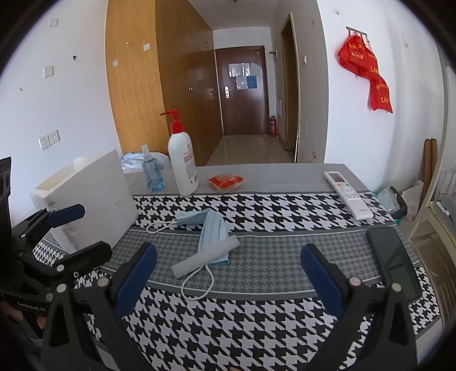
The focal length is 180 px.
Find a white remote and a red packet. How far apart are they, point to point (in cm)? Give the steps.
White remote: pixel (348, 194), depth ≈ 31.6 cm
Red packet: pixel (225, 181), depth ≈ 40.1 cm
Gap in the image plane ≈ 26.9 cm
Depth gap = 40.1 - 31.6 = 8.5 cm
Distance = sqrt(gap in the image plane^2 + depth gap^2) = sqrt(26.9^2 + 8.5^2) = 28.2 cm
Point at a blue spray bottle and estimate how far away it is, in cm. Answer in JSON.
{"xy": [152, 171], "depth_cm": 42.2}
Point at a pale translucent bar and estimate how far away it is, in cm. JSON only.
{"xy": [204, 260], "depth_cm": 23.7}
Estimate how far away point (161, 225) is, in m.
0.328
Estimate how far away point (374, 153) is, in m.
1.078
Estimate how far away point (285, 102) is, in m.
2.340
